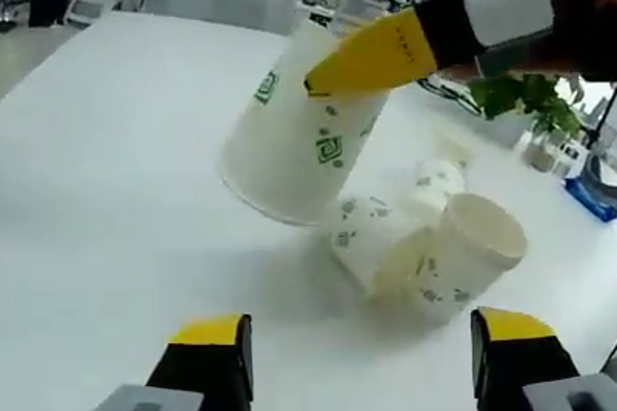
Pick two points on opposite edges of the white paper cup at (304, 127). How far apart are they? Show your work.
Real size ≈ 5.5 cm
Endpoints: (254, 99), (356, 156)
Size in pixels = √((356 − 254)² + (156 − 99)²) = 117 px
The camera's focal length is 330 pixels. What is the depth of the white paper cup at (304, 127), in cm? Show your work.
Distance = focal length × real size ÷ size in pixels = 330 × 5.5 ÷ 117 = 15.5 cm
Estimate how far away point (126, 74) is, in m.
0.422
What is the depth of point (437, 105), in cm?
92.4
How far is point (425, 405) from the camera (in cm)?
17.5
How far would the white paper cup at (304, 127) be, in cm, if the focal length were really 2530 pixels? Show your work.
Distance = focal length × real size ÷ size in pixels = 2530 × 5.5 ÷ 117 = 118.9 cm
